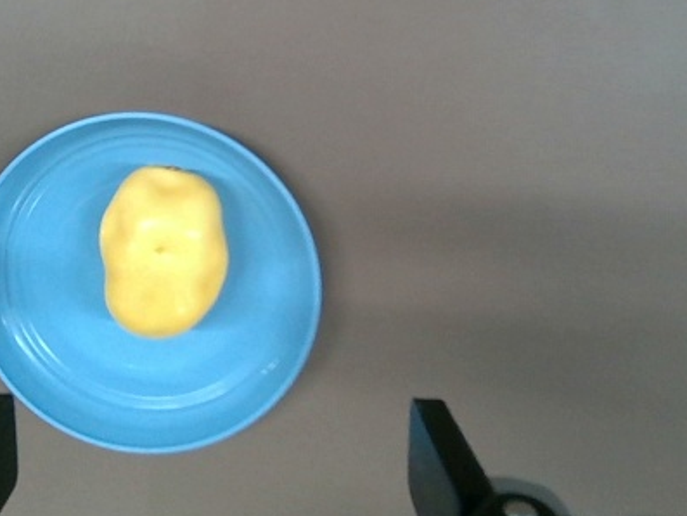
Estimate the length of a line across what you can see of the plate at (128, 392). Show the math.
Actual span ~ 19.9 cm
Edges: (143, 113), (143, 451)
Apparent span = 451 - 113 = 338 px
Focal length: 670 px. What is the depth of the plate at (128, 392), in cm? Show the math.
Distance = focal length * actual span / apparent span = 670 * 19.9 / 338 = 39.4 cm
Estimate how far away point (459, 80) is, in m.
0.369
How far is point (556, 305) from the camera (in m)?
0.390
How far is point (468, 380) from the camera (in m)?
0.400
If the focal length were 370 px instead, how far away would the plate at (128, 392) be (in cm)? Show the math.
Distance = focal length * actual span / apparent span = 370 * 19.9 / 338 = 21.8 cm
